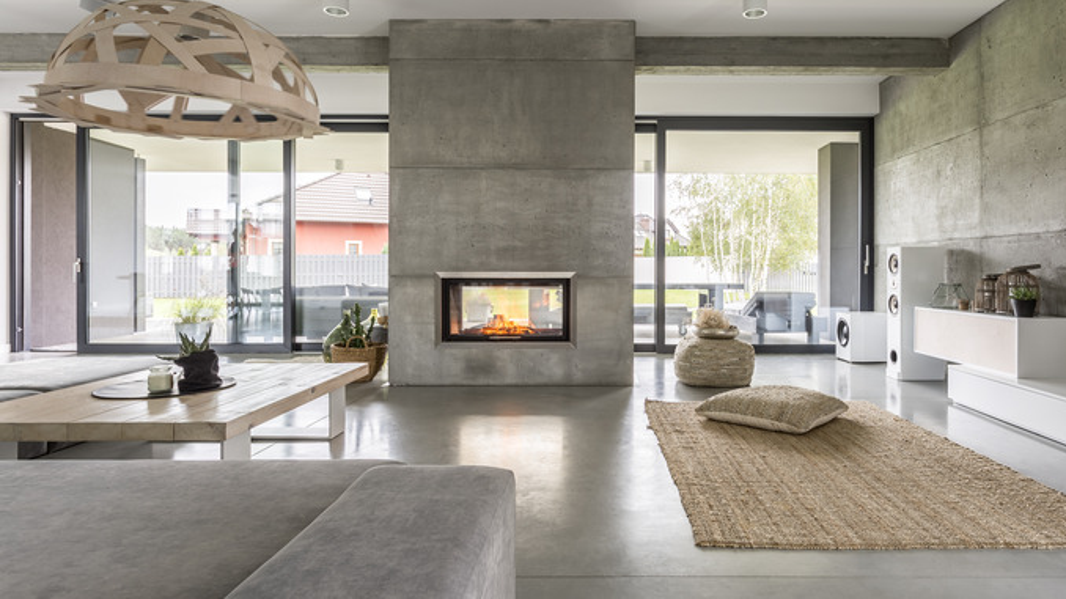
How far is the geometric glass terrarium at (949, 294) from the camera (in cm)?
543.8
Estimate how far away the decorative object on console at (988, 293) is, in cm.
464.5
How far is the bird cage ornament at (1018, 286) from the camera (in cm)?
434.8
